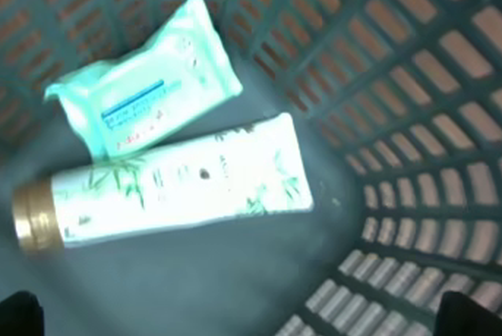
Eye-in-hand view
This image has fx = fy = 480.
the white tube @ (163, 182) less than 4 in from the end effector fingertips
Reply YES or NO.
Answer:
NO
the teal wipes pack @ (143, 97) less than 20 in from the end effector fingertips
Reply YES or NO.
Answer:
YES
